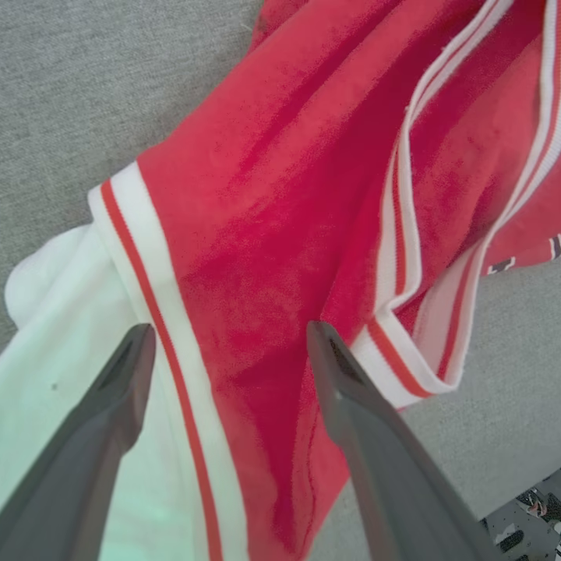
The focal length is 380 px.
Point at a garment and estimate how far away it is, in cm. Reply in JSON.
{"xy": [424, 141], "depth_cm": 14.5}
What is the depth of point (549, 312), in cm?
19.4
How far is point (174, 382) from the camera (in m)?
0.15
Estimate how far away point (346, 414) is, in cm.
7.6
